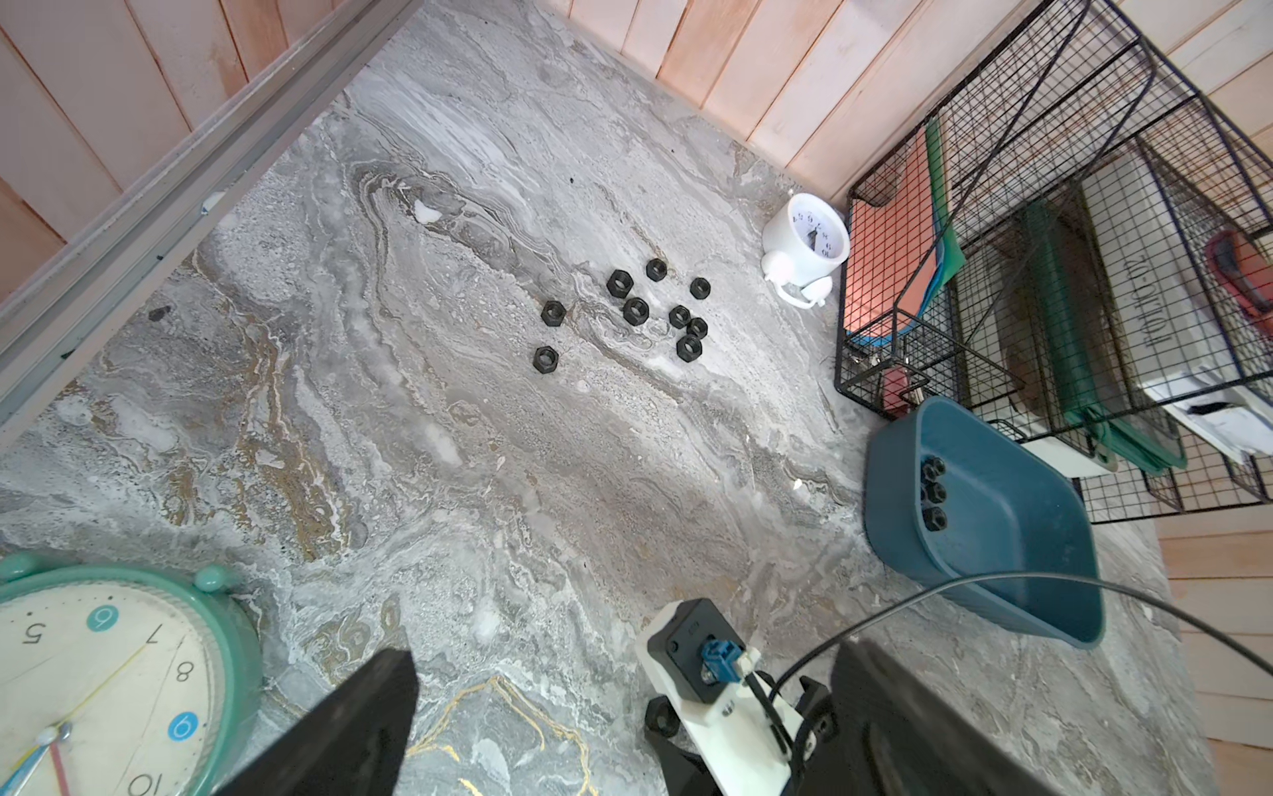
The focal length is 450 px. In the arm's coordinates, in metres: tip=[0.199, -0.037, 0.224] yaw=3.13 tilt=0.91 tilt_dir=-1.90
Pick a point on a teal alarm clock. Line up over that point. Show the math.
Teal alarm clock: pixel (104, 676)
Spot straight below the gripper: (497, 619)
Gap right in the picture ≈ -0.166 m
Gap up in the picture ≈ -0.017 m
Picture right, in the arm's axes = (cos(yaw), sin(yaw)) = (cos(3.13), sin(3.13)) = (-1.000, 0.012)
Picture up, in the arm's axes = (-sin(yaw), cos(yaw)) = (-0.012, -1.000)
Move = gap right × picture right + gap up × picture up = -0.166 × (-1.000, 0.012) + (-0.017) × (-0.012, -1.000) = (0.166, 0.015) m
Target = tip + move = (0.199, -0.037) + (0.166, 0.015) = (0.365, -0.022) m
Distance to move = √(0.166² + 0.015²) = 0.167 m
Lined up already (within 0.02 m)? 0.167 ≥ 0.02, so no
